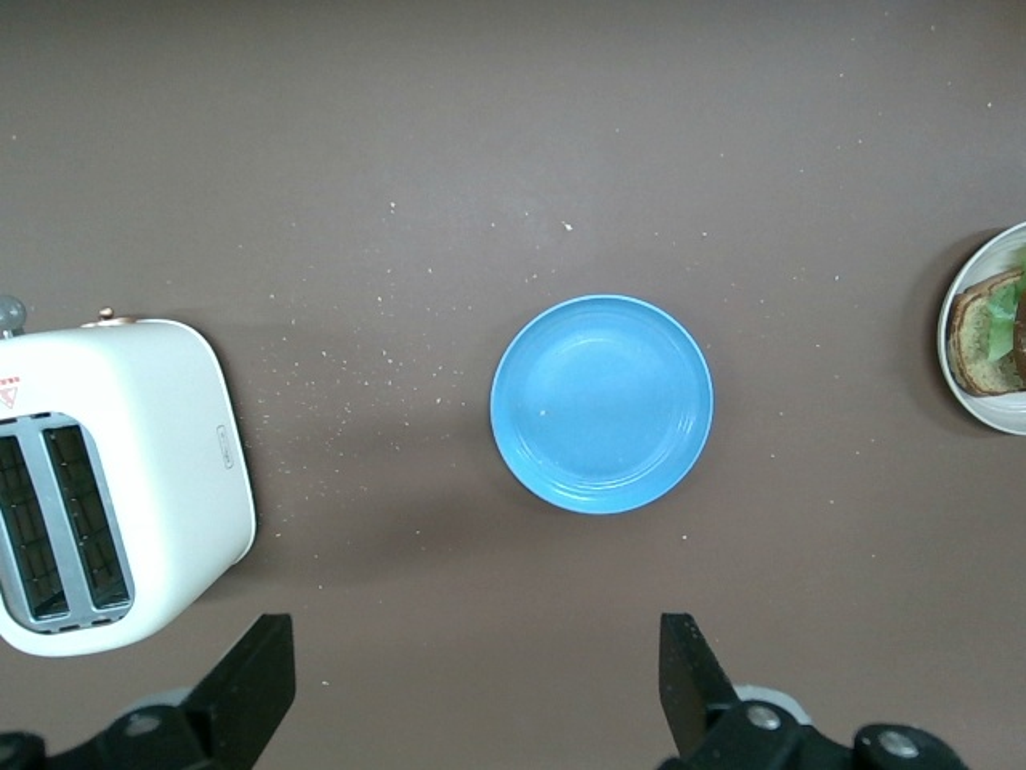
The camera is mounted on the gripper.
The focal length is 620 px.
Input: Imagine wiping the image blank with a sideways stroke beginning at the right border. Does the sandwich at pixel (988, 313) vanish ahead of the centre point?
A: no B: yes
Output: B
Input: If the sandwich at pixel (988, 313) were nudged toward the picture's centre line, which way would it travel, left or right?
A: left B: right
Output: A
